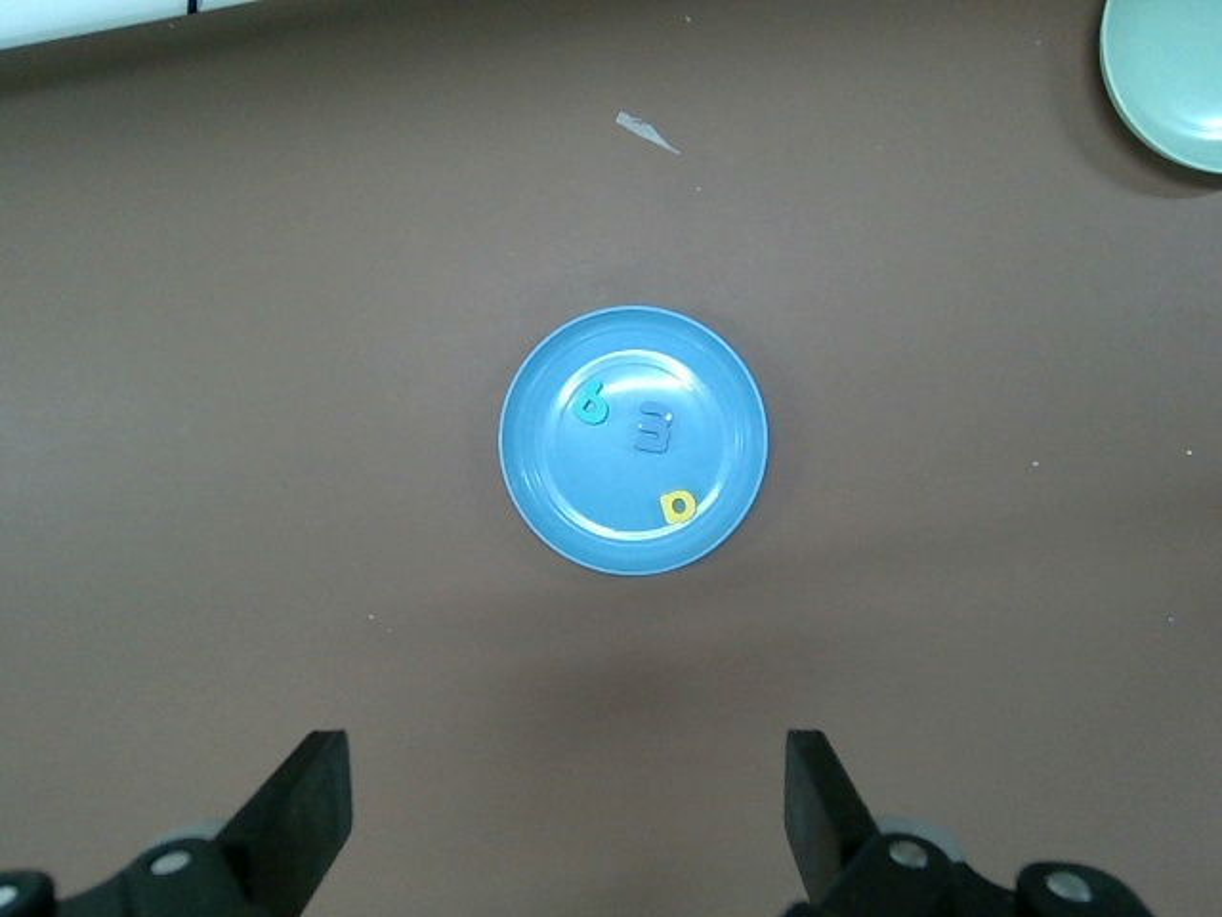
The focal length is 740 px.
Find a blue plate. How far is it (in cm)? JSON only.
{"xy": [529, 461], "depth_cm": 55.6}
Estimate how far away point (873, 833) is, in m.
0.114
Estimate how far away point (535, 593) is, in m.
0.577
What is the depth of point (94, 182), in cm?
57.1
